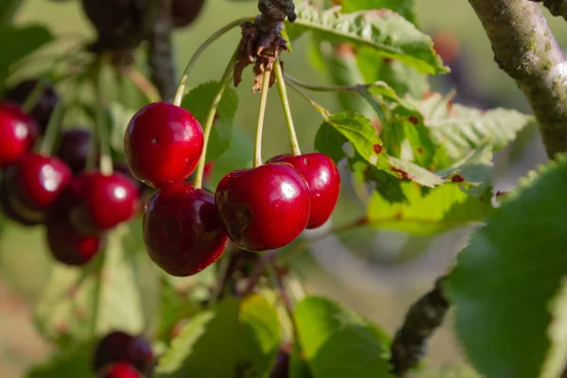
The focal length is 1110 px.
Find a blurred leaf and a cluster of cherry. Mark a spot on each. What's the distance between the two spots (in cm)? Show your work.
Blurred leaf: pixel (223, 113), depth ≈ 30.7 cm
Cluster of cherry: pixel (233, 200), depth ≈ 27.2 cm
Difference in the image plane ≈ 2.4 cm
Depth difference = 30.7 − 27.2 = 3.5 cm
Total distance = √(difference in the image plane² + depth difference²) = √(2.4² + 3.5²) = 4.2 cm
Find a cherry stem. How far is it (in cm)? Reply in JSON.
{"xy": [212, 119], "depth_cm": 29.9}
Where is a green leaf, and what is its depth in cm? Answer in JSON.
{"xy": [469, 125], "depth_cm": 34.8}
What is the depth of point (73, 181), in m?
0.414
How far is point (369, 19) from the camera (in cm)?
31.3
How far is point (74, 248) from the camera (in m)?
0.421
